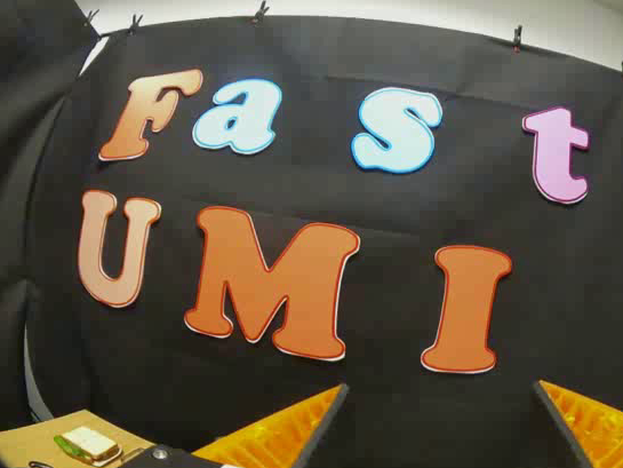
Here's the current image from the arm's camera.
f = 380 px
Operator: Under 2 m from the camera, the spot at x=406, y=179? Yes or no?
Robot: yes
Operator: In this picture, how far from the camera is the spot at x=458, y=227?
Robot: 0.693 m
Operator: Next, the distance between the spot at x=525, y=137 and the spot at x=458, y=227.
Robot: 0.306 m
Operator: How long would a straight line from the spot at x=168, y=409 to the spot at x=157, y=354 be?
Robot: 0.154 m
Operator: How far are the spot at x=461, y=136 and the spot at x=406, y=179 from each other?
Robot: 0.178 m
Operator: Estimate the distance from the camera to the spot at x=157, y=354.
Robot: 0.755 m
